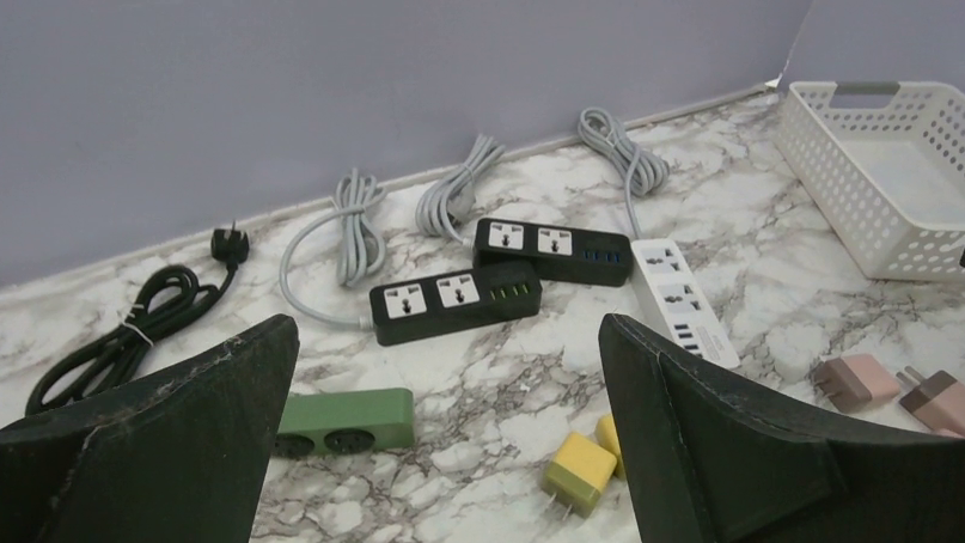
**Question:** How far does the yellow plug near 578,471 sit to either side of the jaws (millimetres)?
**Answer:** About 80mm to the right.

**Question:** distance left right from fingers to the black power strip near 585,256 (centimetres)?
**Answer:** Approximately 11.7cm to the right.

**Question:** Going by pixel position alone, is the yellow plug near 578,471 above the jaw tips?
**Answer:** No.

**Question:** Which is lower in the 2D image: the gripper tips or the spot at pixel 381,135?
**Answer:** The gripper tips are lower in the 2D image.

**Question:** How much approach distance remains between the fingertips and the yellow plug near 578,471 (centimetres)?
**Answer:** Approximately 4.0cm.

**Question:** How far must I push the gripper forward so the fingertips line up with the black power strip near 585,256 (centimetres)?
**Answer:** I'd say 25.2cm.

